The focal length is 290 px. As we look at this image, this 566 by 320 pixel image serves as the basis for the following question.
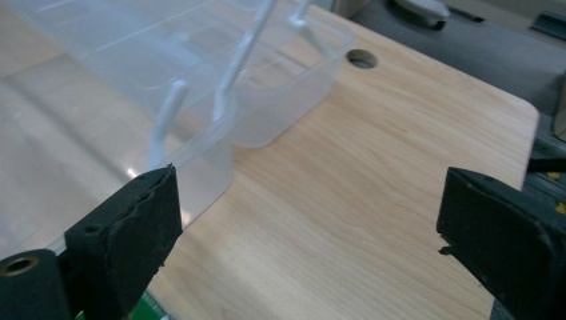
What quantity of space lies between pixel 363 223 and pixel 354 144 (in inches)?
3.89

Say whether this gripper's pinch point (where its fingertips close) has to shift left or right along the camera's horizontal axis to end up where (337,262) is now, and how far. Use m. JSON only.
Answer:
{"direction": "right", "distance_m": 0.040}

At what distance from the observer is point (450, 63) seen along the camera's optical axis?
1.411 metres

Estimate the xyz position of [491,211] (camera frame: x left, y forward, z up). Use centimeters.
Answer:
(-5.2, 7.2, -1.3)

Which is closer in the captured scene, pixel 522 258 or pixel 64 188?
pixel 522 258

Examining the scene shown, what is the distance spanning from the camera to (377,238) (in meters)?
0.276

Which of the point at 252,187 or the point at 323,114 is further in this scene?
the point at 323,114

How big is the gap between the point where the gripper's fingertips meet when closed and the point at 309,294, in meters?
0.167

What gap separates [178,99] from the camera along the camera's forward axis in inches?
7.08

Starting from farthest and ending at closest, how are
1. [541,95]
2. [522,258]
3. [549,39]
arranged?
1. [541,95]
2. [549,39]
3. [522,258]

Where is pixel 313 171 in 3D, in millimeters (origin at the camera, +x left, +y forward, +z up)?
(-33, 314, -13)

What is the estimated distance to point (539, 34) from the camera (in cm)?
104.5

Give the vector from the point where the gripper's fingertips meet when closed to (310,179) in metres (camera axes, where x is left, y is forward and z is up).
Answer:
(-0.021, 0.195, -0.014)

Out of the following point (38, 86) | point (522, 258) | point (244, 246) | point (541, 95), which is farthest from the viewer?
point (541, 95)

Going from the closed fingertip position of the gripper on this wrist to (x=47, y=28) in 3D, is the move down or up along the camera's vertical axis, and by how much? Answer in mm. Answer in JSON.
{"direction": "up", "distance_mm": 114}

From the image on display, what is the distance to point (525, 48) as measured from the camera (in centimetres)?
156.0

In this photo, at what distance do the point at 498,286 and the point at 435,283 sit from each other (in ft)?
0.714

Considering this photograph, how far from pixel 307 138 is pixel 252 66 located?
146mm

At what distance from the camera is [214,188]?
0.917ft

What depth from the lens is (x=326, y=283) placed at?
0.247 m

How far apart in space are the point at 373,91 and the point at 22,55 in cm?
47.2

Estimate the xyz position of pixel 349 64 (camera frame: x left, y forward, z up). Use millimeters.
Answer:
(-99, 432, 142)

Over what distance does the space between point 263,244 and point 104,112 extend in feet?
0.808

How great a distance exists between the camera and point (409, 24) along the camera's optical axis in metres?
1.600

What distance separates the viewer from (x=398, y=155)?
0.338 metres

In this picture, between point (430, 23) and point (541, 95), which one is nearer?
point (541, 95)

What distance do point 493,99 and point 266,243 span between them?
38.5 cm
